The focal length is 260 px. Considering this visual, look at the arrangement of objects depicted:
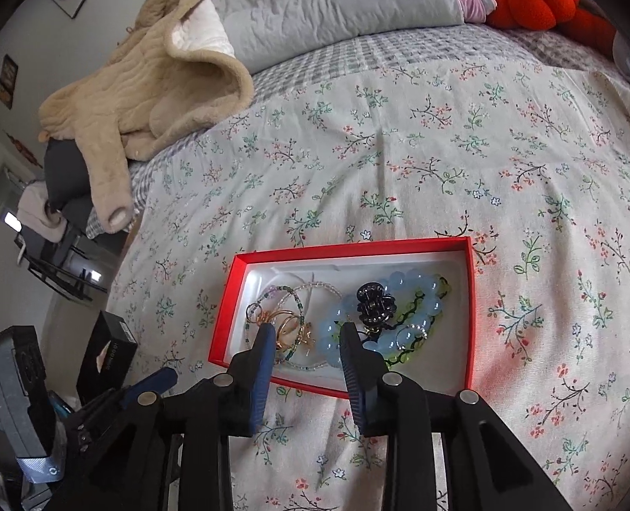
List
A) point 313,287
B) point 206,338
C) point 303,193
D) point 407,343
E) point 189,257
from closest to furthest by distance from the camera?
point 407,343 → point 313,287 → point 206,338 → point 303,193 → point 189,257

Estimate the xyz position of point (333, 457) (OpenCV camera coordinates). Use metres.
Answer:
(0.015, 0.153, 0.152)

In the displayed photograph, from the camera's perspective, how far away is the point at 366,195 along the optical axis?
0.25m

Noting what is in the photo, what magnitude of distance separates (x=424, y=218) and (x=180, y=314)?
0.29 meters

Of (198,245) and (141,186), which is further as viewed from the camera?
(141,186)

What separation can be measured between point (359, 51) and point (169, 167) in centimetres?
48.2

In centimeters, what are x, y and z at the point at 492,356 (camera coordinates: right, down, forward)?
(12.2, 6.8, 13.6)

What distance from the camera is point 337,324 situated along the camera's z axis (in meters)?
0.16

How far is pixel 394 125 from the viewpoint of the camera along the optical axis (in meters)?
0.30

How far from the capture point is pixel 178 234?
0.37m

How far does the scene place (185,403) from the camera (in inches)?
2.57

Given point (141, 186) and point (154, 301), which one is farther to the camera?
point (141, 186)

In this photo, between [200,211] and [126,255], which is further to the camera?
[126,255]

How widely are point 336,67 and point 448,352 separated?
0.44 m

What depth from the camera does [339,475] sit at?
0.465ft

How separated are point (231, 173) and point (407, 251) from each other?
368mm

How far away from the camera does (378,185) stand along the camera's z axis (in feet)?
0.82

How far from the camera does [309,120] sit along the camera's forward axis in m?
0.35

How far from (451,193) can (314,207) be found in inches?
5.57

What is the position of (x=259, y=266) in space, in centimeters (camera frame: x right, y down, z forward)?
(-4.6, 0.9, 21.4)

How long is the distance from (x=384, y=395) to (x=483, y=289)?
13.7 cm

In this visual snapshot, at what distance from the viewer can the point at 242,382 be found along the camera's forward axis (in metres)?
0.08

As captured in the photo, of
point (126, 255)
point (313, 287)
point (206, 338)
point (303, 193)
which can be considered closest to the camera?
point (313, 287)
